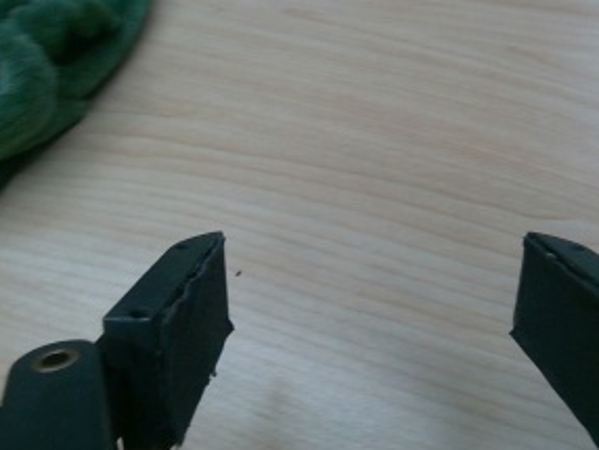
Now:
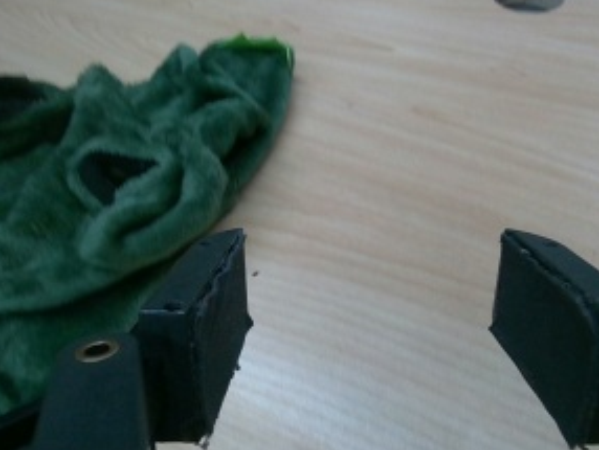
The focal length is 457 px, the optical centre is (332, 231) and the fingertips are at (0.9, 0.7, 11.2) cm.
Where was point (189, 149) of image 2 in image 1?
[2, 37]
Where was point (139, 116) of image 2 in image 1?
out of view
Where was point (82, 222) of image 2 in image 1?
out of view
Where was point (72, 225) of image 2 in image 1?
out of view
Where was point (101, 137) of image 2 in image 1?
out of view
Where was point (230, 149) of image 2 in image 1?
[63, 45]
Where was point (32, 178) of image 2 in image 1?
out of view
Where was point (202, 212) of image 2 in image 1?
[24, 107]
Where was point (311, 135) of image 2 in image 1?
[173, 42]
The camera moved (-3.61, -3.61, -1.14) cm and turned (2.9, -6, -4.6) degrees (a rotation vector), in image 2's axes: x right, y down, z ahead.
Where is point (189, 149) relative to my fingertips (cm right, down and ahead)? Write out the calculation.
Same point in image 1: (2, 37)
Lens distortion: small
With the camera's turn undone = (2, 37) rotated by (-2.9, 6, 4.6) degrees = (89, 53)
Disparity in x = 89 - 189 = -100 px
Pixels from centre = 89 - 332 = -243 px
Depth = (focal length * move right - pixels from centre * move ahead) / disparity = (457 * (-3.61) - (-243) * (-1.14)) / (-100) = (-1649.77 - 277.02) / (-100) = -1926.79 / (-100) = 19.3 cm
Right of the camera = (x - centre x) * depth / focal length = (189 - 332) * 19.3 / 457 = -6.0 cm
Down from the camera = (y - centre y) * depth / focal length = (149 - 231) * 19.3 / 457 = -3.5 cm
From the fingertips = (right, down, depth) - fingertips = (-6.0, -3.5, 19.3) - (0.9, 0.7, 11.2) = (-6.9, -4.2, 8.1) cm
Between the fingers? no
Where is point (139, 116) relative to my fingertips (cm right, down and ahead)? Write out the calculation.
Same point in image 1: out of view, so can't triangulate
Estimated depth ~ 25.1 cm
Right of the camera = (x - centre x) * depth / focal length = (139 - 332) * 25.1 / 457 = -10.6 cm
Down from the camera = (y - centre y) * depth / focal length = (116 - 231) * 25.1 / 457 = -6.3 cm
From the fingertips = (right, down, depth) - fingertips = (-10.6, -6.3, 25.1) - (0.9, 0.7, 11.2) = (-11.5, -7.0, 13.9) cm
Between the fingers? no
